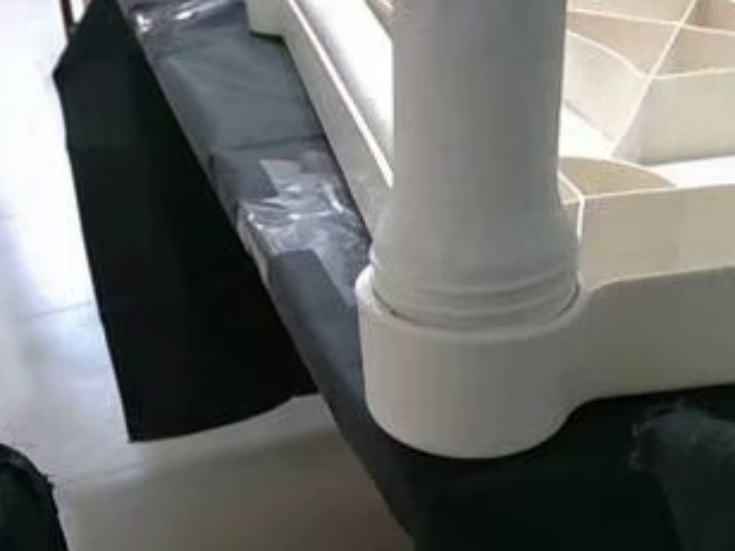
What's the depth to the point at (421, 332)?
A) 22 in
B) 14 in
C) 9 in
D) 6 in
C) 9 in
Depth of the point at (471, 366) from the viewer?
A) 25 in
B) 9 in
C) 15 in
B) 9 in
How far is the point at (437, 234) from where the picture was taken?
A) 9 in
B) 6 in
A) 9 in
